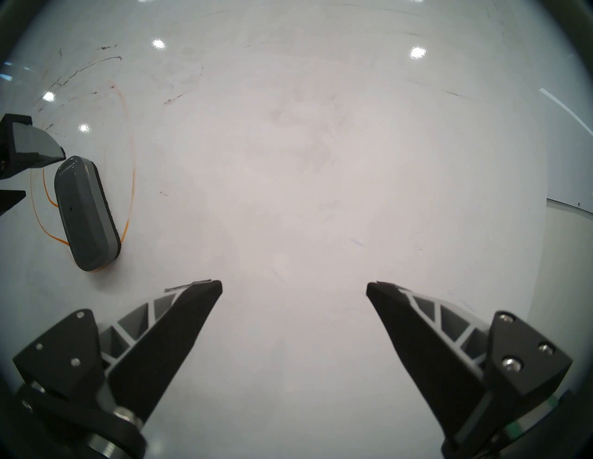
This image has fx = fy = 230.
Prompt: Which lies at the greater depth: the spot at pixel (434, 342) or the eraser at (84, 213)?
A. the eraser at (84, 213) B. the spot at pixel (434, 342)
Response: A

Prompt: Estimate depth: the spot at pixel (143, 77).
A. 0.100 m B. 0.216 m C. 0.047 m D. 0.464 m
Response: B

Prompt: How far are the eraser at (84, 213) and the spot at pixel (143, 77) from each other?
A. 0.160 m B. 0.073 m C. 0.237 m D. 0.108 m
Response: A

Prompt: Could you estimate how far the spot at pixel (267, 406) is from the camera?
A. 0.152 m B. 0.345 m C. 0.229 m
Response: C

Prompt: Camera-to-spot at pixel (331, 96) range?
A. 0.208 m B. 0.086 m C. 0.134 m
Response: A

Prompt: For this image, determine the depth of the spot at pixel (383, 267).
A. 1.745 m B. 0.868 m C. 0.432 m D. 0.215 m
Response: D

